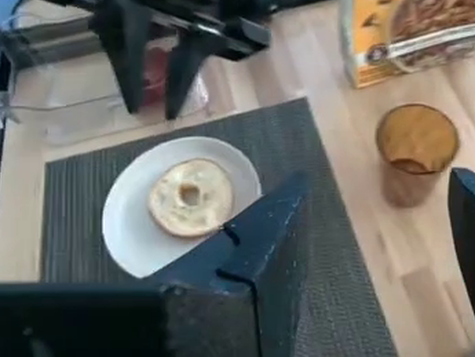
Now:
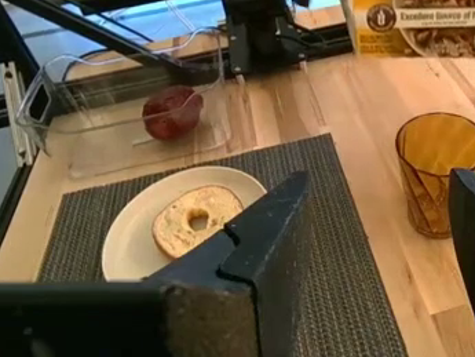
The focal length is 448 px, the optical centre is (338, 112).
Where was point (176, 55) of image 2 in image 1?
hidden
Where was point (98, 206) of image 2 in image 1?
[85, 175]
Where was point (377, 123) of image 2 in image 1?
[352, 88]
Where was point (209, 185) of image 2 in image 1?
[196, 158]
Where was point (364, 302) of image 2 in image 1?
[344, 266]
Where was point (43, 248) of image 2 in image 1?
[38, 221]
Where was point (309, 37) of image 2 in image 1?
out of view
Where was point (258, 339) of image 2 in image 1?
on the gripper
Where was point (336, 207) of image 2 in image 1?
[316, 176]
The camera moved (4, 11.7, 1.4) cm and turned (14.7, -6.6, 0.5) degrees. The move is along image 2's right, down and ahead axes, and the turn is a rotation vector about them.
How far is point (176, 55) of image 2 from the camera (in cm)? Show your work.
In image 1: hidden, so can't triangulate
Estimated depth ≈ 80.7 cm
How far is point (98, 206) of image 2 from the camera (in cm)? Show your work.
In image 1: (85, 175)
Lens distortion: small
Corrected for the turn = (85, 175) rotated by (-14.7, 6.6, -0.5) degrees = (135, 294)
Shift in y = 294 - 206 = 88 px
Pixels from centre = 294 - 112 = 182 px
Depth = (focal length · move down - pixels from centre · move ahead) / shift = (448 · 11.7 - 182 · 1.4) / 88 = (5241.6 - 254.8) / 88 = 4986.8 / 88 = 56.7 cm
